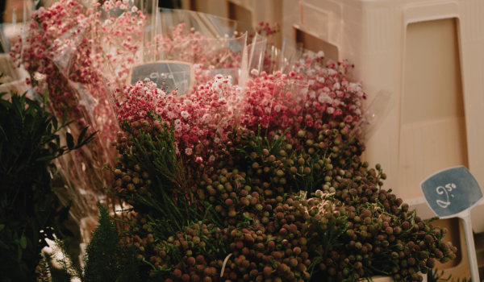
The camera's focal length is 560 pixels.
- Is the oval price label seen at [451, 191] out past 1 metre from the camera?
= no
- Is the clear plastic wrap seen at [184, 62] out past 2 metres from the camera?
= no
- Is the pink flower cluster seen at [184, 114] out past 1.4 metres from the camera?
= no
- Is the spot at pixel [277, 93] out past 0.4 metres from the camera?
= yes
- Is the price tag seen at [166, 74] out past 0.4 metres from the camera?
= yes
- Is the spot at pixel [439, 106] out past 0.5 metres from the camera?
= yes
